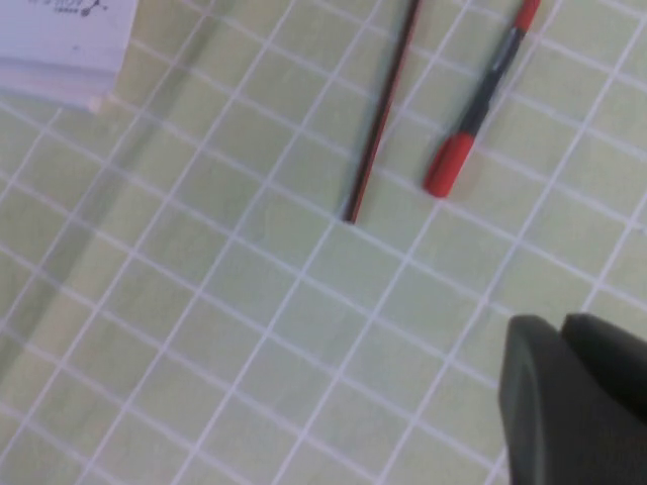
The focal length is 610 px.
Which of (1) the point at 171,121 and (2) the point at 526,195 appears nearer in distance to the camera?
(2) the point at 526,195

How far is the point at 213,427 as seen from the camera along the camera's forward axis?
0.346 metres

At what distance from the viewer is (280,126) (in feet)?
1.232

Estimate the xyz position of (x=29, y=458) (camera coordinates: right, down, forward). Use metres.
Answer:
(-0.165, 0.121, 0.356)

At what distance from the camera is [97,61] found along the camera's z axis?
37.0cm

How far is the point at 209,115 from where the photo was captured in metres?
0.383

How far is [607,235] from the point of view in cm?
34.0

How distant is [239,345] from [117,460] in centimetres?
9.4

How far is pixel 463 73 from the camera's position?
36.7 cm

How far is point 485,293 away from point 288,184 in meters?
0.131

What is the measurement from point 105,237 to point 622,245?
0.299 m

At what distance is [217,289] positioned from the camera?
361 millimetres

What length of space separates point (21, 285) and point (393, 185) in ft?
0.767

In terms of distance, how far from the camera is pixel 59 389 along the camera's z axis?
0.361 m

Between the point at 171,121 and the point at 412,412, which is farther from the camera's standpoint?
the point at 171,121

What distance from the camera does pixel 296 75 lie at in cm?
38.0

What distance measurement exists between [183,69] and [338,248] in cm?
15.4

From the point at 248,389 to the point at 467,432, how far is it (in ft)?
0.402

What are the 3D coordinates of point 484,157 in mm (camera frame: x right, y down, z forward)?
(98, -54, 356)

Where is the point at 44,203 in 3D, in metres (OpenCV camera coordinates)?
(-0.169, -0.029, 0.384)

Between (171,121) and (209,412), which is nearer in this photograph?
(209,412)
